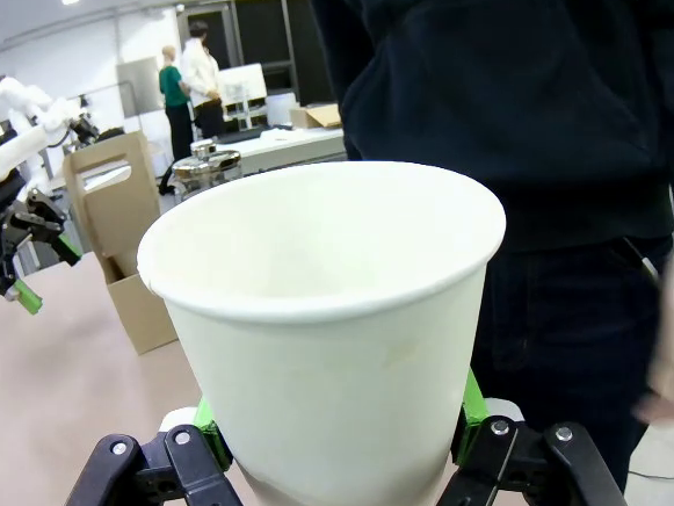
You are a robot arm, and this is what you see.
Which sits in front relative to the camera, the surface at <74, 460> or the surface at <147, 19>? Tell me briefly. Answer: Looks like the surface at <74, 460>.
Find the depth of the surface at <7, 431>. (Unit: m) Answer in a sentence. Answer: The camera is 0.31 m from the surface at <7, 431>.
Give the depth of the surface at <324, 111> relative to the camera. (Unit: m) Tell me briefly. Answer: Roughly 1.73 m.
Would you say the surface at <303, 70> or the surface at <172, 60> is farther from the camera? Tell me briefly. Answer: The surface at <303, 70>, by depth.
